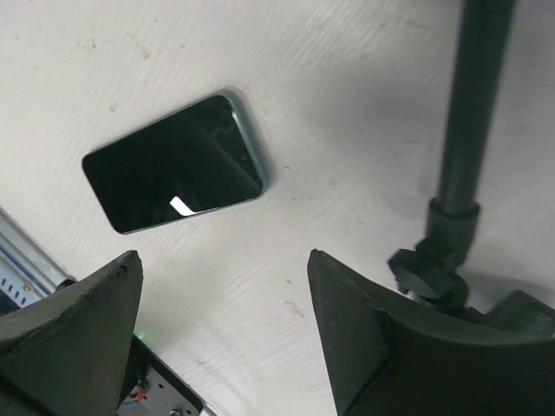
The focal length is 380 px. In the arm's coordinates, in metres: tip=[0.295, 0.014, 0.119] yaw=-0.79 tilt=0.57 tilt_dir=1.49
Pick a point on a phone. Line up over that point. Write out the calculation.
Phone: pixel (179, 171)
Going straight down, the gripper lands at: (292, 171)
Gap right in the picture ~ -0.079 m
Gap up in the picture ~ -0.009 m
Picture right, in the arm's axes = (cos(yaw), sin(yaw)) = (cos(-0.79), sin(-0.79)) = (0.704, -0.710)
Picture up, in the arm's axes = (-sin(yaw), cos(yaw)) = (0.710, 0.704)
Move = gap right * picture right + gap up * picture up = -0.079 * (0.704, -0.710) + (-0.009) * (0.710, 0.704) = (-0.062, 0.050) m
Target = tip + move = (0.295, 0.014) + (-0.062, 0.050) = (0.233, 0.064) m
Length of the move = sqrt((-0.062)**2 + 0.050**2) = 0.080 m
Lined up before moving (within 0.02 m)? 0.080 >= 0.02, so no
